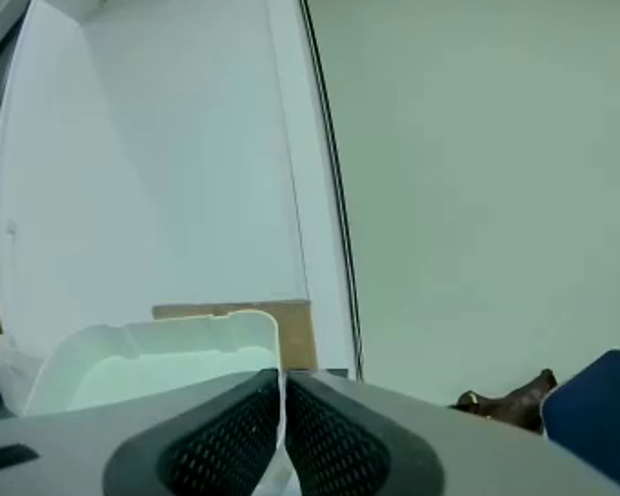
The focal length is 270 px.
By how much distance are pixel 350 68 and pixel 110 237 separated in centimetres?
123.5

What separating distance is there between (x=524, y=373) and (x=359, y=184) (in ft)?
3.11

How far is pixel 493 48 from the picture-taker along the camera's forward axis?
83.2 centimetres

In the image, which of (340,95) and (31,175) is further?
(31,175)

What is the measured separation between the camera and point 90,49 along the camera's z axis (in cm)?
104.6

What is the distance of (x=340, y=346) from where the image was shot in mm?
787

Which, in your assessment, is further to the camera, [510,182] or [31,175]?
[31,175]

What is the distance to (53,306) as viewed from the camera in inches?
44.41

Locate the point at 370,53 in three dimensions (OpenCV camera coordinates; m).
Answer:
(0.255, -0.772, 0.939)

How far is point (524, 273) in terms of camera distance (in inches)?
33.68

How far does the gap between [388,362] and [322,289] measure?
0.42 meters

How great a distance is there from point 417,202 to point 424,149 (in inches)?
7.65

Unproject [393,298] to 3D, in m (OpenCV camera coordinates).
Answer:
(0.295, 0.181, 0.952)

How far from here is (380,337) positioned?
963mm

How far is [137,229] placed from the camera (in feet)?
3.19

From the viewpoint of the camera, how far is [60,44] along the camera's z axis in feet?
3.67

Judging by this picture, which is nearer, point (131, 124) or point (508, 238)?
point (508, 238)

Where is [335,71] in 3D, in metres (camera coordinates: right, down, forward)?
(0.113, -0.702, 0.970)

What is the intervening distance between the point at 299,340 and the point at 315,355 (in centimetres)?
6.7

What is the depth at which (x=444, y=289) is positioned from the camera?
0.92m

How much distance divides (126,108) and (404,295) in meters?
1.40
